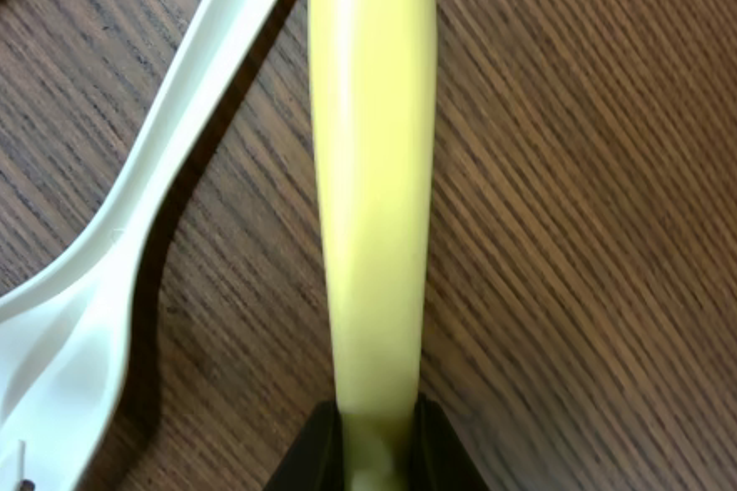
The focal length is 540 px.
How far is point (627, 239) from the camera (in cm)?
10.5
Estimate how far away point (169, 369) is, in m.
0.095
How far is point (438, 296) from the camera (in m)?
0.101
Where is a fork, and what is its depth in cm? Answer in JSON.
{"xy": [19, 381], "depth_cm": 9.0}
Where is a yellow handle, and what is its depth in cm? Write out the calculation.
Location: (368, 141)
Edges: (323, 236), (426, 236)
Size in the image = 426 - 323 = 103 px
Real size ≈ 1.7 cm
Depth = focal length × real size / size in the image = 540 × 1.7 / 103 = 8.9 cm
